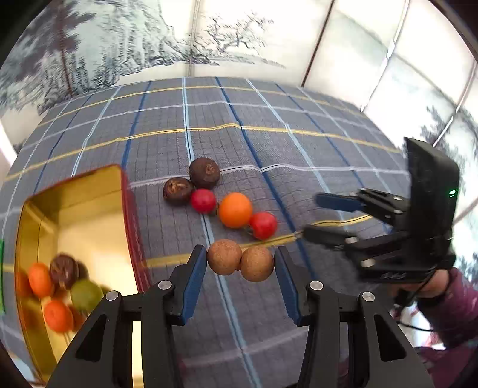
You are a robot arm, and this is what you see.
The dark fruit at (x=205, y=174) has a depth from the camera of 215 mm.
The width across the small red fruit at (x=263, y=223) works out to 28 mm.
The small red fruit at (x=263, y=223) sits 192 mm from the camera.
